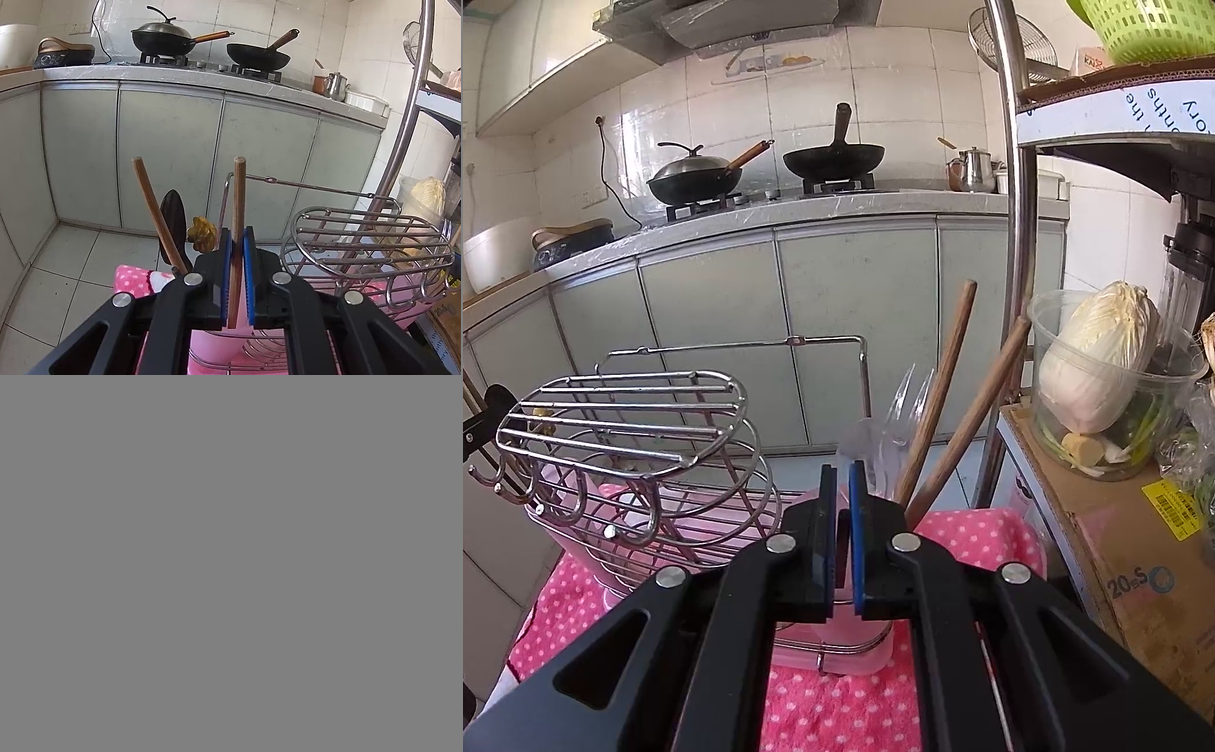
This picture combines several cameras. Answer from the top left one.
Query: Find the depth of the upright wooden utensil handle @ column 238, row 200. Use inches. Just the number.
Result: 4.4
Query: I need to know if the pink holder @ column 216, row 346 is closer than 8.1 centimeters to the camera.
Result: No.
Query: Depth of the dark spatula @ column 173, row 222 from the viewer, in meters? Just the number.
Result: 0.133
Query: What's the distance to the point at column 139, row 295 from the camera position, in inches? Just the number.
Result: 11.7
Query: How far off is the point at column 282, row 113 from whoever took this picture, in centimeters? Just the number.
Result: 83.7
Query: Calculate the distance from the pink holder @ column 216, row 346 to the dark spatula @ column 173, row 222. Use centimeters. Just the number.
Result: 12.1
